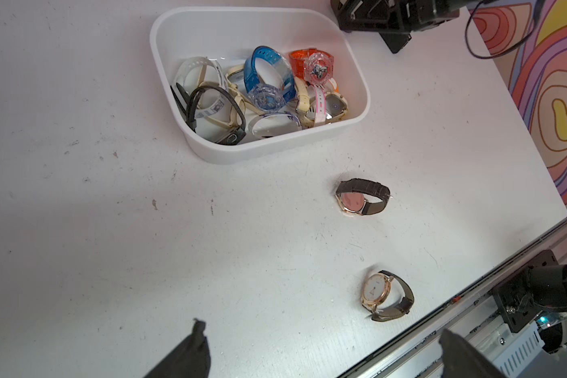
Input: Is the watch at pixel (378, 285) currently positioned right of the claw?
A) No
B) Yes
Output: B)
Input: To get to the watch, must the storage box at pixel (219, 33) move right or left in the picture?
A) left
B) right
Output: B)
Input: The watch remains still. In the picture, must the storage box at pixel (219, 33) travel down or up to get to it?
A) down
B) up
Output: A)
